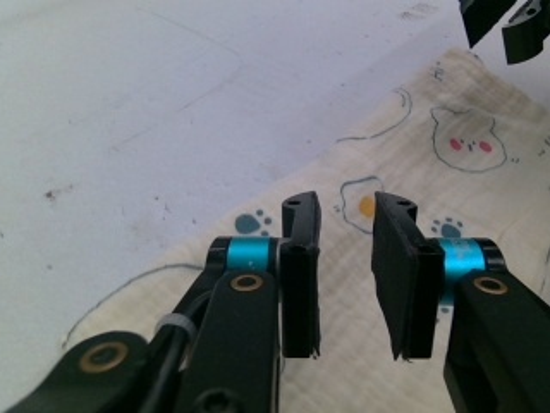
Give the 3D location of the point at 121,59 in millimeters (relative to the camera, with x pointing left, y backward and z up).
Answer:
(111, -281, 107)

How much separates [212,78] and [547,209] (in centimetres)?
23.2

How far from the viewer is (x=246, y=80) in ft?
0.88

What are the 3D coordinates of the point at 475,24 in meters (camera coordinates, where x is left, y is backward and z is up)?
(-0.134, -0.236, 0.121)

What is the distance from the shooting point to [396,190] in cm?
20.5

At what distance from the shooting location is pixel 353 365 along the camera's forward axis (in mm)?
146

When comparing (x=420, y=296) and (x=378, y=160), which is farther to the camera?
(x=378, y=160)

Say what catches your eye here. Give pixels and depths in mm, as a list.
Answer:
- printed cloth [461,172]: 216 mm

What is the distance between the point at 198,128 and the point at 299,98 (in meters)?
0.07

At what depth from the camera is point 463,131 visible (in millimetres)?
241

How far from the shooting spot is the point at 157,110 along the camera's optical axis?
0.24 metres

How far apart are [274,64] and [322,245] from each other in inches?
6.48

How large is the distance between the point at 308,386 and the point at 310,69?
223 mm

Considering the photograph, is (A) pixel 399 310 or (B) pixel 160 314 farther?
(B) pixel 160 314

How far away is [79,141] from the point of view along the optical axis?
0.735 ft

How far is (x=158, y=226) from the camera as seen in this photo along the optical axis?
18.7cm

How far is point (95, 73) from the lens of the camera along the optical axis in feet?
0.88

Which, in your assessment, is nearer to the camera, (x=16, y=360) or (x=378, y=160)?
(x=16, y=360)
